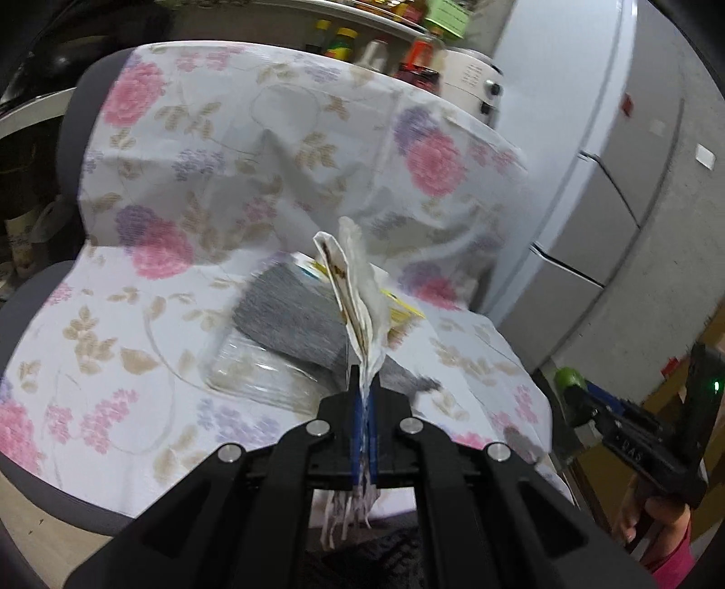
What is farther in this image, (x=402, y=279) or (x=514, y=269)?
(x=514, y=269)

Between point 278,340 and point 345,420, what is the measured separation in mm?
197

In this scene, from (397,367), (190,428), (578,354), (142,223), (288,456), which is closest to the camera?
(288,456)

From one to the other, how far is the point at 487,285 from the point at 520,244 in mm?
146

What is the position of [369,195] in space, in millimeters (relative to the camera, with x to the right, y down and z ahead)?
(11, -166, 394)

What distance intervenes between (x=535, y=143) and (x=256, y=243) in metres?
0.692

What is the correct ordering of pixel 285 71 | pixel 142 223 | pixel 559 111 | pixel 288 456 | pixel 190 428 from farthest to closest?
1. pixel 559 111
2. pixel 142 223
3. pixel 285 71
4. pixel 190 428
5. pixel 288 456

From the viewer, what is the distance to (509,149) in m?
0.420

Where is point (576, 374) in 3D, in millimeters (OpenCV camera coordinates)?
(198, 63, 196)

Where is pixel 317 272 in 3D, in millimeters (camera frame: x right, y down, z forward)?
(-59, -45, 367)

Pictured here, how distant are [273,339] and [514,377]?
1.171ft

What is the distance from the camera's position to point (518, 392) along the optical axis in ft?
1.177

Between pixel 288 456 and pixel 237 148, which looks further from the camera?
pixel 237 148

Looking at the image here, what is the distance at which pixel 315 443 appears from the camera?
0.071 metres

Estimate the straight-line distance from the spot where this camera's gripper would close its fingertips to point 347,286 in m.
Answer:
0.045

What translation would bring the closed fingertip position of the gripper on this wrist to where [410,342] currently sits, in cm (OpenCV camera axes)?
(6.8, 1.6, 25.7)

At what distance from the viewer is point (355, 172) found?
1.214ft

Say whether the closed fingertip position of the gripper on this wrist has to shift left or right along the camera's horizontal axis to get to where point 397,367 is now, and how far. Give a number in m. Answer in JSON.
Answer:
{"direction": "right", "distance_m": 0.032}

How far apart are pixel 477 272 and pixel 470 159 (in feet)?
0.770

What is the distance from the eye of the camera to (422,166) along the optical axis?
15.64 inches

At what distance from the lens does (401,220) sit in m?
0.430

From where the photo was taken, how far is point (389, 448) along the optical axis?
7.3 cm

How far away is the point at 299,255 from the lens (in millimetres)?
377

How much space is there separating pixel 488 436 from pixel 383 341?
0.261 metres

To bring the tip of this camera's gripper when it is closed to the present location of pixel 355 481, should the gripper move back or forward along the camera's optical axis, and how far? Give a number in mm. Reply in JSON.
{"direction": "back", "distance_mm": 66}

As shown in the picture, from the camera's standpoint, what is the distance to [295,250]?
42.2 cm

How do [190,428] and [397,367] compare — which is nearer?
[190,428]
